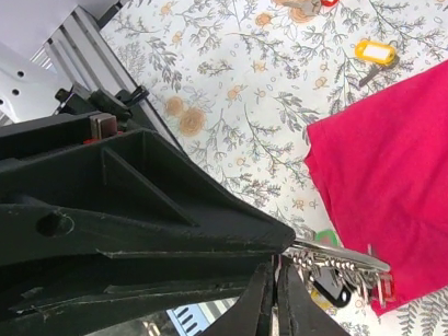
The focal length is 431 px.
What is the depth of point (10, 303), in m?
0.13
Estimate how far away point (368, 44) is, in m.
0.49
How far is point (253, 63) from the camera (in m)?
0.55
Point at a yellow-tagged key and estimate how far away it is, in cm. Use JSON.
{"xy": [376, 51], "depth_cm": 48.4}
